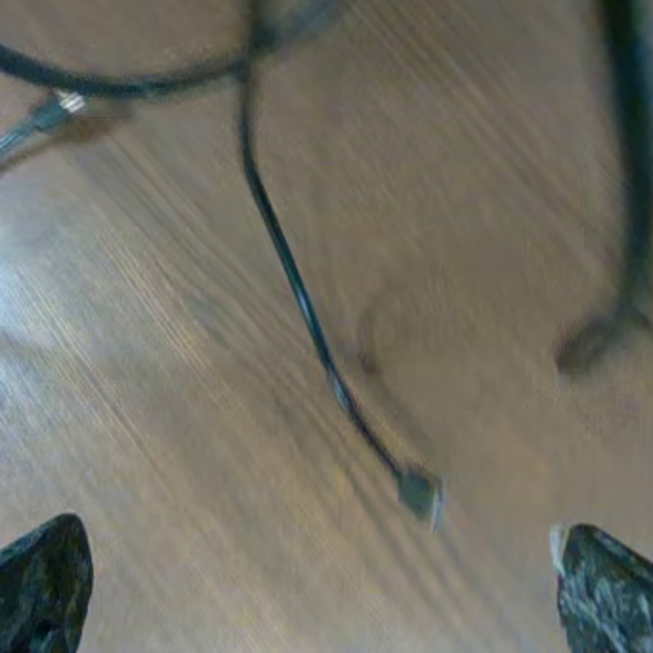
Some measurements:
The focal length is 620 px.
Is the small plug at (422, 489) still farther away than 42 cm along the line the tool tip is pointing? No.
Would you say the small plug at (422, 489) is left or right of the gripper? Right.
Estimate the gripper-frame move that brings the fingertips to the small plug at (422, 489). Right by 4.4 cm, down by 12.6 cm, forward by 16.8 cm.
